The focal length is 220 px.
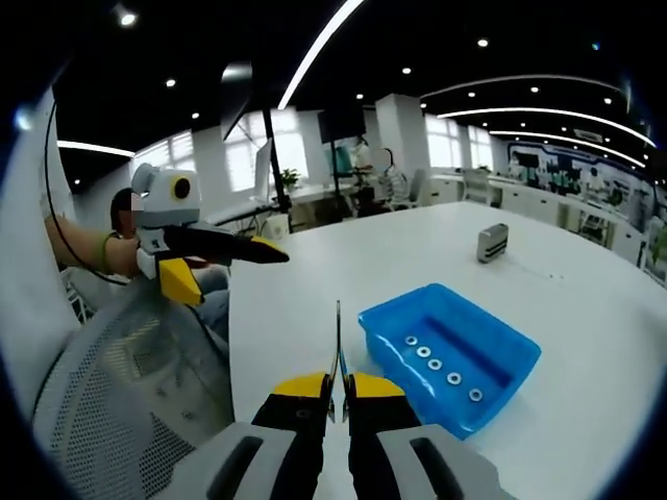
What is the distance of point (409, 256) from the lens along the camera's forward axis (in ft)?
1.54

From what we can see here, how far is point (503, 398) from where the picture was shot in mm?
105

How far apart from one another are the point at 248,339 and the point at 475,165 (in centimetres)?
692.1

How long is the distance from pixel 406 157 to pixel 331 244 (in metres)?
3.72

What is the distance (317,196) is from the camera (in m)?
2.06

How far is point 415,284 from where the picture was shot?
0.36 metres

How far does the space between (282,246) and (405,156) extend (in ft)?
12.23

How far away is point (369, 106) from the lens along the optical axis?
3.88 m

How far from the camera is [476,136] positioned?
462.5cm

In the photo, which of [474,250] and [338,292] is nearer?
[338,292]

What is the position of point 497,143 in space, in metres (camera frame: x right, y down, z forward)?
(5.228, -4.042, 4.817)

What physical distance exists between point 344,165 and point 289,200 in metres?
1.09

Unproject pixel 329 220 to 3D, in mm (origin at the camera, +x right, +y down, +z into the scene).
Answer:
(-79, -612, 2782)

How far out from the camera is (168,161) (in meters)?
2.98

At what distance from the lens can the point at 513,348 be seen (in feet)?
0.51

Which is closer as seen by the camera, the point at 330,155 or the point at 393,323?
the point at 393,323

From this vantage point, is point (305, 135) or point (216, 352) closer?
point (216, 352)

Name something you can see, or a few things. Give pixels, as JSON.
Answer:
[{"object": "tweezers", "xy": [338, 344]}]
